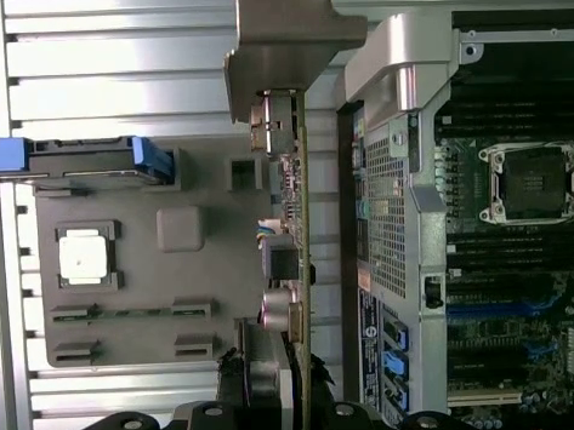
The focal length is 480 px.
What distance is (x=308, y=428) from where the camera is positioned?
11.4cm

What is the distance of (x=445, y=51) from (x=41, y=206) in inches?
14.14

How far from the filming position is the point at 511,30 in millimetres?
299

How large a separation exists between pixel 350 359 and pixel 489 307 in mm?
138

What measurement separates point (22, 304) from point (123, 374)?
4.64 inches

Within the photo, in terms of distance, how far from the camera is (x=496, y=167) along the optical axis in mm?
452

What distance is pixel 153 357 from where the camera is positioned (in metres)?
0.44

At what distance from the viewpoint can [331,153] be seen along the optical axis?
460 mm

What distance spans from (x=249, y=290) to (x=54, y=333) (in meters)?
0.19

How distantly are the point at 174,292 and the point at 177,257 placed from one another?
34 millimetres

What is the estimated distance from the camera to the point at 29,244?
0.43 metres

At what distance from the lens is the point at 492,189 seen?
1.479 ft

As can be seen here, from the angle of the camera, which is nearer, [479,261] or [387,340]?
[387,340]

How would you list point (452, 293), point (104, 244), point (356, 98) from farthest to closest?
1. point (452, 293)
2. point (104, 244)
3. point (356, 98)

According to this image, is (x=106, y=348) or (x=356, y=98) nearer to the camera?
(x=356, y=98)

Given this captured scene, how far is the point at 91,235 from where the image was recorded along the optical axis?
42.0cm

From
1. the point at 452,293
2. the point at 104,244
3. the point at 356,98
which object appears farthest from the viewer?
the point at 452,293

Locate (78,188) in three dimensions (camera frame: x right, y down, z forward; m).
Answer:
(-0.184, -0.024, 0.409)

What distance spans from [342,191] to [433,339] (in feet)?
0.59

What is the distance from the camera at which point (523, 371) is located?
1.510 ft

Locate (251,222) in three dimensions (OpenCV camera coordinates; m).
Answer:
(-0.033, 0.007, 0.448)

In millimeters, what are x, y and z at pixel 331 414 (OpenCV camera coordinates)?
(10, 45, 107)
